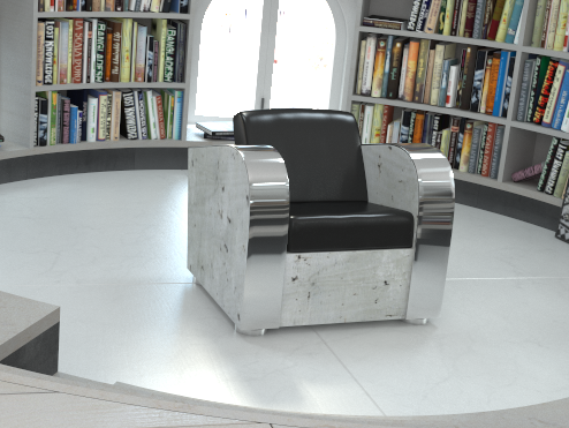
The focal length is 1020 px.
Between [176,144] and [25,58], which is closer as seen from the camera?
[25,58]

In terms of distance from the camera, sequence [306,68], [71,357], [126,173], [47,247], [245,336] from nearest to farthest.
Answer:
[71,357], [245,336], [47,247], [126,173], [306,68]

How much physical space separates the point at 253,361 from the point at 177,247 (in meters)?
1.19

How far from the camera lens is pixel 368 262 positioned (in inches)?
150

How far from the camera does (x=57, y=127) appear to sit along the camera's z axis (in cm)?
551

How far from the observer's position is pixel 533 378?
3.63 m

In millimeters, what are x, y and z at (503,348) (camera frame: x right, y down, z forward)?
(795, 490, 3858)

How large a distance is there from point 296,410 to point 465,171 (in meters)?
2.85

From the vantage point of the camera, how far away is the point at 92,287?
4.01 meters

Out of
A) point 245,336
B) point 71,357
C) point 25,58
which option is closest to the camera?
point 71,357

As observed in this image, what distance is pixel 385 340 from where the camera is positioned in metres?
3.81

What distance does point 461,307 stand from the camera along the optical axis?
422 cm

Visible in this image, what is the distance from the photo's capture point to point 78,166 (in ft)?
18.5

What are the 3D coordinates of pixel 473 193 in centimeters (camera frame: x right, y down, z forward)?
(103, -12, 571)

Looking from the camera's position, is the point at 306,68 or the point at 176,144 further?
the point at 306,68

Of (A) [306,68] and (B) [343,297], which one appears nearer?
(B) [343,297]

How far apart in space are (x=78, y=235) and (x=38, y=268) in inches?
18.5

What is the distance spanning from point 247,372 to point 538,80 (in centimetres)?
274

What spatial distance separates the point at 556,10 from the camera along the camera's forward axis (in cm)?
530

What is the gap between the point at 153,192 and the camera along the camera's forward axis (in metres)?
5.42

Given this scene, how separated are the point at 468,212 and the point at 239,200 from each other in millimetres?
2272

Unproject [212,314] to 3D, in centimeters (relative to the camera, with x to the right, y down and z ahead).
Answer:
(-27, 38, 388)

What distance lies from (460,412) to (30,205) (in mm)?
2537
